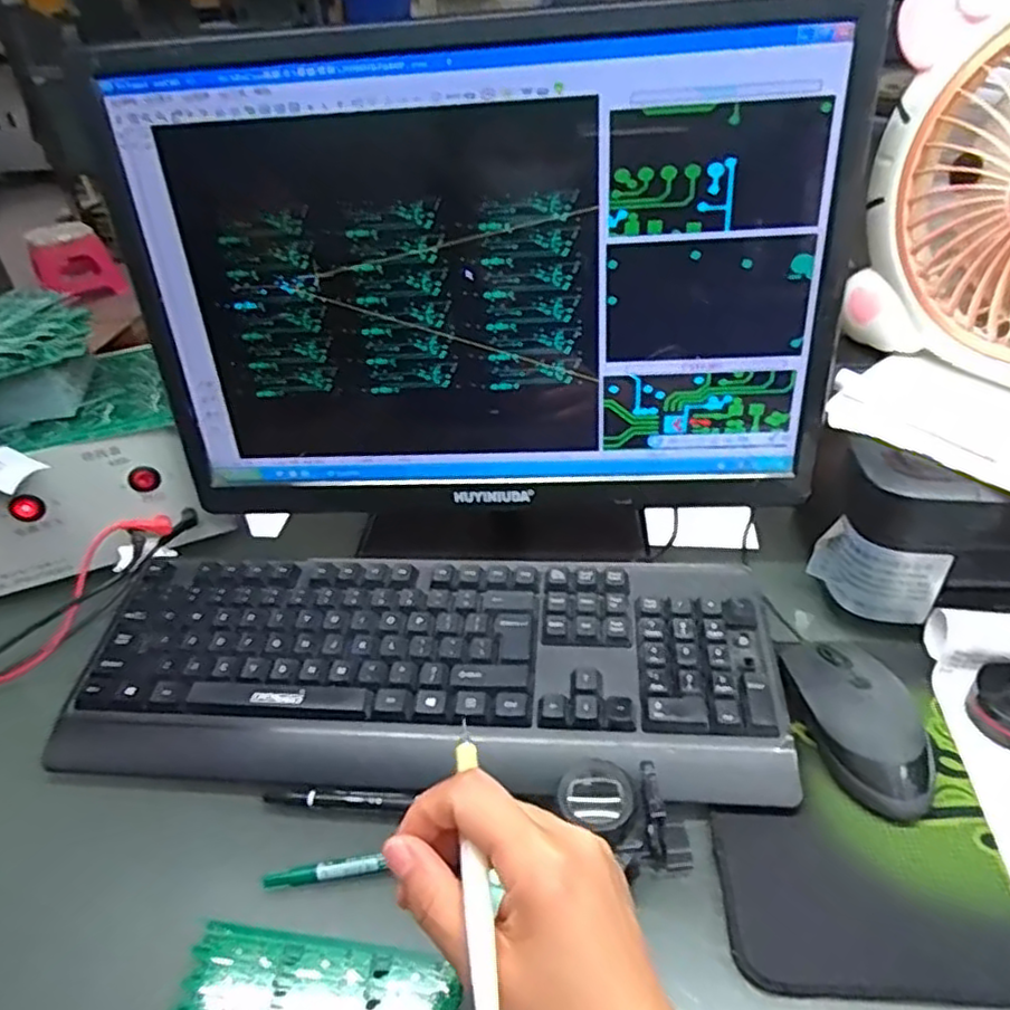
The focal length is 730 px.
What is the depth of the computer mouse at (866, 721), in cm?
42.0
